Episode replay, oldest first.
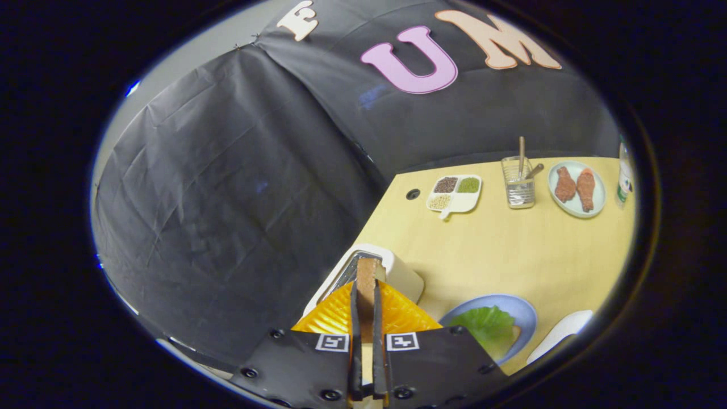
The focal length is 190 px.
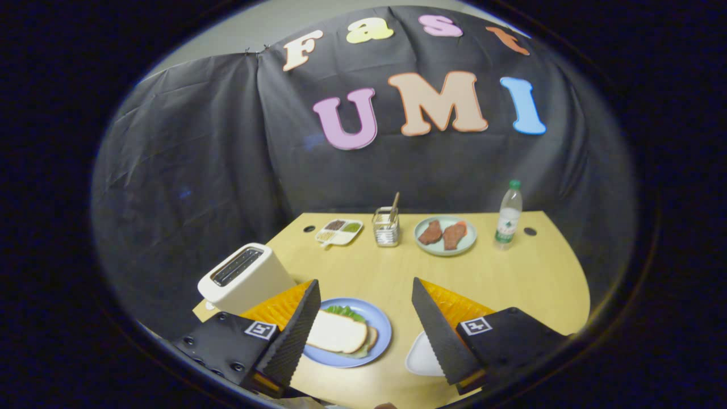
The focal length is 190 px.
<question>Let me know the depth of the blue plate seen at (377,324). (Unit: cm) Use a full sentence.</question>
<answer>In camera coordinates, the blue plate seen at (377,324) has a depth of 31.6 cm.</answer>
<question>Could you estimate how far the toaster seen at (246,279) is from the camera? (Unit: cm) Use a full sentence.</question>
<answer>From the viewpoint of this photo, the toaster seen at (246,279) is 29.0 cm away.</answer>
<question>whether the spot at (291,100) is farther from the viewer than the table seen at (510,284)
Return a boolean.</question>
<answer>true</answer>
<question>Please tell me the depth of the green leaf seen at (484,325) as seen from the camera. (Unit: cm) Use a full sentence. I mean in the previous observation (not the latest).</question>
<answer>From the lens, the green leaf seen at (484,325) is about 21.7 cm away.</answer>
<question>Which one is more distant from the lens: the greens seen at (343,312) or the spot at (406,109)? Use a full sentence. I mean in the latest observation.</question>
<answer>Between the greens seen at (343,312) and the spot at (406,109), the more distant from the lens is the spot at (406,109).</answer>
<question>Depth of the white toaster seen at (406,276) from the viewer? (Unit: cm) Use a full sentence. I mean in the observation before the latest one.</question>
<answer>The white toaster seen at (406,276) is at a depth of 30.2 cm.</answer>
